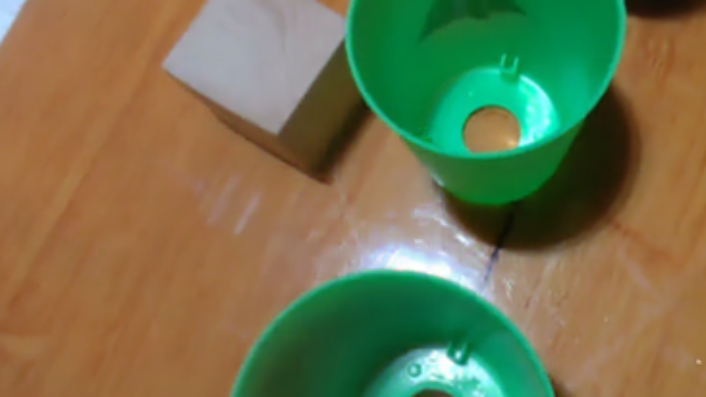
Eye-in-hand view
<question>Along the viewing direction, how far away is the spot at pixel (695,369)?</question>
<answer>293 mm</answer>
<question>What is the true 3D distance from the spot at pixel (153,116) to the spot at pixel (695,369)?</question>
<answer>226 mm</answer>
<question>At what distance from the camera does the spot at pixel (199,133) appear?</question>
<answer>349 mm</answer>
